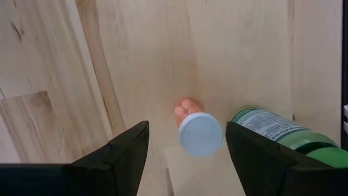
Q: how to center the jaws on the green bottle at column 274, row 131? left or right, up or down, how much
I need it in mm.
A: 63 millimetres to the right, 10 millimetres down
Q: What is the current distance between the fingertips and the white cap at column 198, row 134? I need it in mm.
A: roughly 13 millimetres
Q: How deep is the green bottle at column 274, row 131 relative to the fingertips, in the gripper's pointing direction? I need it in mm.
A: roughly 16 millimetres
